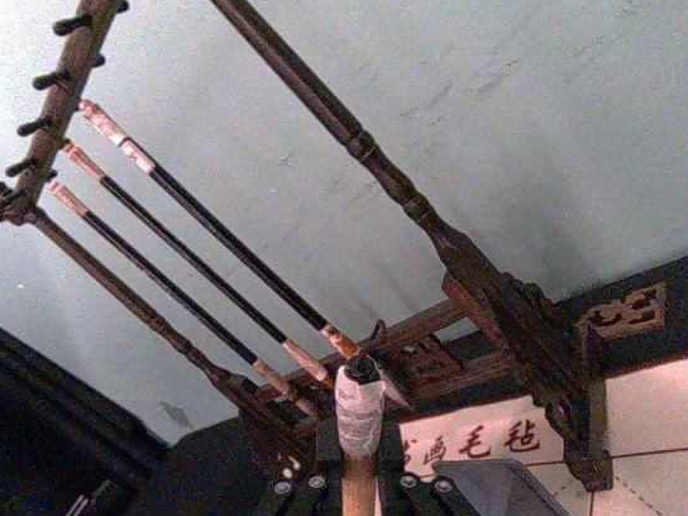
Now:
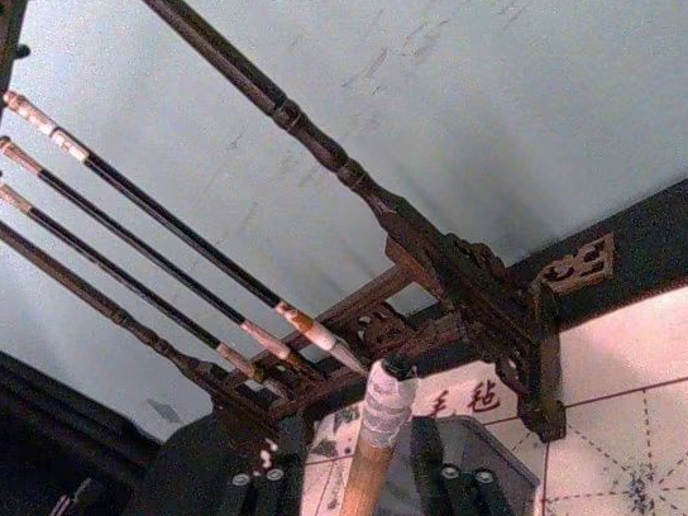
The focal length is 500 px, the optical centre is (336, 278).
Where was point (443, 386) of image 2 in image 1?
[478, 421]
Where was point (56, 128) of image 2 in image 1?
[126, 138]
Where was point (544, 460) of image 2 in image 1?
[588, 510]
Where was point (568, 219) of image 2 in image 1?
[616, 263]
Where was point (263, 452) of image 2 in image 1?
[286, 469]
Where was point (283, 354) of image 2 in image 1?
[321, 376]
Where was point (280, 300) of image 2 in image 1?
[326, 323]
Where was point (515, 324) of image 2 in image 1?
[565, 368]
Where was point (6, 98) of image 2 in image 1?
[82, 105]
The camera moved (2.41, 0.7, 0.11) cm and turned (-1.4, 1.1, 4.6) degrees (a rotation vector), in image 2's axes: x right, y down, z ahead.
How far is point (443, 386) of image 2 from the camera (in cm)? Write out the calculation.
Match in image 1: (478, 421)
Lens distortion: small
Without the rotation = (478, 421) rotated by (1.4, -1.1, -4.6) degrees = (477, 396)
Shift in x = 477 - 443 = 34 px
Pixels from centre = 477 - 336 = 141 px
Depth = (focal length · move right - pixels from centre · move ahead) / shift = (500 · 2.41 - 141 · 0.11) / 34 = (1205 - 15.51) / 34 = 1189.49 / 34 = 35.0 cm
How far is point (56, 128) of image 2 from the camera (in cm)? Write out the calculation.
Match in image 1: (126, 138)
Lens distortion: small
Without the rotation = (126, 138) rotated by (1.4, -1.1, -4.6) degrees = (102, 141)
Shift in x = 102 - 56 = 46 px
Pixels from centre = 102 - 336 = -234 px
Depth = (focal length · move right - pixels from centre · move ahead) / shift = (500 · 2.41 - (-234) · 0.11) / 46 = (1205 - (-25.74)) / 46 = 1230.74 / 46 = 26.8 cm
